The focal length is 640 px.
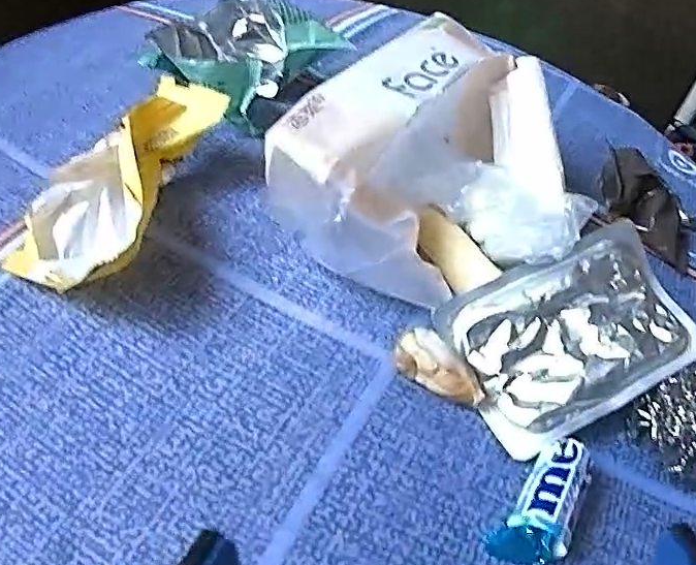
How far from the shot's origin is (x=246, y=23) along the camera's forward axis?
0.324 m

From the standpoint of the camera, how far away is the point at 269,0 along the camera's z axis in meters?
0.326

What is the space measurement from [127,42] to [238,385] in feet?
0.860

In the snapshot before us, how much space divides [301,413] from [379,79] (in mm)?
135

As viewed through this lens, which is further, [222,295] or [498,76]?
[498,76]

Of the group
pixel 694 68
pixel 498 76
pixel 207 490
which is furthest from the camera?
pixel 694 68

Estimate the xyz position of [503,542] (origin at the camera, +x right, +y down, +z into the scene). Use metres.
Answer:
(0.048, 0.083, 0.186)

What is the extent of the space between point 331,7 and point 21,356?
352mm

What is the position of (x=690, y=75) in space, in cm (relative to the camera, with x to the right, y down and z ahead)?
(70.1, -46.4, 115.9)

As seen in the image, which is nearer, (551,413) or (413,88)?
(551,413)

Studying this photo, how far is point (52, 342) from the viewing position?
0.215 m

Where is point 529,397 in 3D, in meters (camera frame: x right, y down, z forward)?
(0.066, 0.042, 0.224)

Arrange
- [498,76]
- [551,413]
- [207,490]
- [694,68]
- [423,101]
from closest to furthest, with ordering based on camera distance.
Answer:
[207,490], [551,413], [423,101], [498,76], [694,68]

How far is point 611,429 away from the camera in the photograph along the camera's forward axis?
234 millimetres

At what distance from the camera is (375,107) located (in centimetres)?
23.7

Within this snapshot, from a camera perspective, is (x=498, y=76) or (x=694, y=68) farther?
(x=694, y=68)

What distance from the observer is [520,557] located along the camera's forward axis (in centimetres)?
18.7

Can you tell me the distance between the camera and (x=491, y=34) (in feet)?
3.701

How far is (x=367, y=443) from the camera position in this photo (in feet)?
0.694

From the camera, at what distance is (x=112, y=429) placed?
0.646ft

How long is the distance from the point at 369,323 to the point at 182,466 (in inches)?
3.69

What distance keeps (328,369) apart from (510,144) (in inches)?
5.40

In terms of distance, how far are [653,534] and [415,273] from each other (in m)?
0.136
